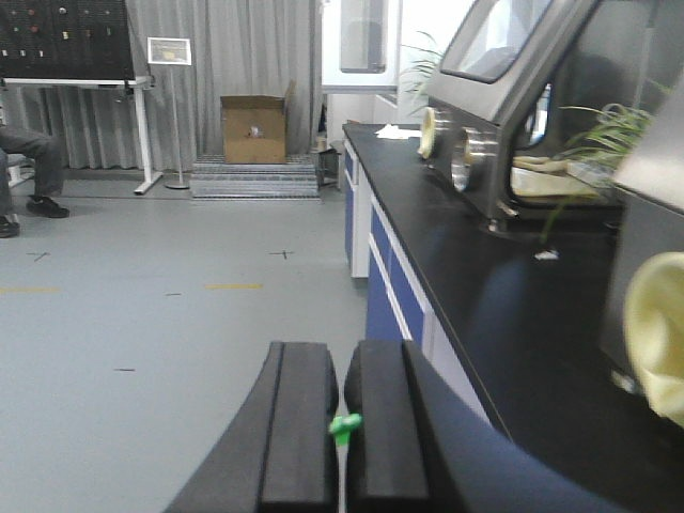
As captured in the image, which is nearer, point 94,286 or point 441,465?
point 441,465

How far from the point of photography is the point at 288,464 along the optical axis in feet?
0.26

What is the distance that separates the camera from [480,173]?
46.69 inches

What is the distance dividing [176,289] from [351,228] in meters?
0.90

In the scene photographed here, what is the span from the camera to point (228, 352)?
80.82 inches

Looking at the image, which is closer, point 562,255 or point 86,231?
point 562,255

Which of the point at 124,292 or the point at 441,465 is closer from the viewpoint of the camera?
the point at 441,465

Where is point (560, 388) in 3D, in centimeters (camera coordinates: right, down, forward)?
(25.6, 17.5, 62.1)

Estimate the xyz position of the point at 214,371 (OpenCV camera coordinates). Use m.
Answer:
(-0.462, 0.482, 1.928)

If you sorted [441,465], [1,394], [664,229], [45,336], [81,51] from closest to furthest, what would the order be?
[441,465], [664,229], [1,394], [45,336], [81,51]

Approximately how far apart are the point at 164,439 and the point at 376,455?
170.5 cm

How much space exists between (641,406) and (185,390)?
154.5cm

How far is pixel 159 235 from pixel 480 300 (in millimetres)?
2806

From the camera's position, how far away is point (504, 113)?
108.0 centimetres

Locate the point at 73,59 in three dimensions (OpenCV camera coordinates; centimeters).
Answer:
(-191.9, -129.3, 380.7)

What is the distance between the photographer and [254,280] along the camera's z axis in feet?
8.82

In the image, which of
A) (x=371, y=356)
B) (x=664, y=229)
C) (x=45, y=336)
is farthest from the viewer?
(x=45, y=336)

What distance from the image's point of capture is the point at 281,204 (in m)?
3.99

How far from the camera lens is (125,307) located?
2375 mm

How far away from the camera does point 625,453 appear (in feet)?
1.71

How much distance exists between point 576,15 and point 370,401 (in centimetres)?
113.2

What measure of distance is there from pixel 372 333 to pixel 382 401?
1.72m

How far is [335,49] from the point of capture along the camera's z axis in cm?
263.1
